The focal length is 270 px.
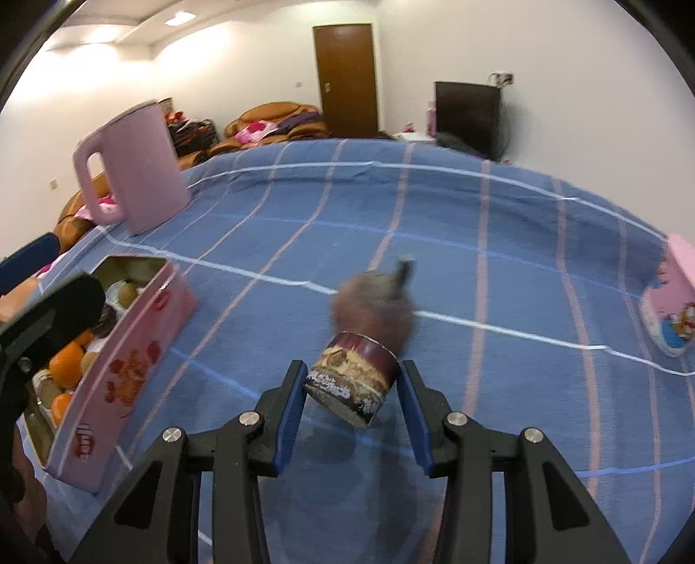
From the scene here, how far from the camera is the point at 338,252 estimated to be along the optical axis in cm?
23.3

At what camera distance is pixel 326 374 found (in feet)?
0.317

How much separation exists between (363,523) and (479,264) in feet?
0.677

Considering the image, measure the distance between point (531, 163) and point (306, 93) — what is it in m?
3.572

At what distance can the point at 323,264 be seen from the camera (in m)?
0.222

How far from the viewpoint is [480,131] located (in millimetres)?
1163

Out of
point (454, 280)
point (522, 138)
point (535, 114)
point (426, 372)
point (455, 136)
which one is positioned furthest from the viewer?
point (455, 136)

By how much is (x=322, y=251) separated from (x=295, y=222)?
71mm

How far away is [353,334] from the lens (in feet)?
0.355

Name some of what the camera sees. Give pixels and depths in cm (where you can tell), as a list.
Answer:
- small printed can (354, 382): 9.3 cm
- brown fruit (373, 308): 13.2 cm
- pink jug (134, 168)
- small pink cup (671, 311)
- pink tin (126, 368): 12.9 cm
- blue cloth (434, 225): 24.7 cm

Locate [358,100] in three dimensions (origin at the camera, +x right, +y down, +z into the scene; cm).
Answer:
(11.7, -308.4, 330.6)

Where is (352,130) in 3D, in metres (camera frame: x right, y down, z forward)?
(0.037, -2.690, 3.663)

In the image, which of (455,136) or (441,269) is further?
(455,136)

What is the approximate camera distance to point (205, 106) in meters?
2.857

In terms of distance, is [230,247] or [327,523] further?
[230,247]

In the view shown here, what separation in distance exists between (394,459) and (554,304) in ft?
0.556

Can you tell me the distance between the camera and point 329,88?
311.4cm

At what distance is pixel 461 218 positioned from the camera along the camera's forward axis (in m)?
0.243
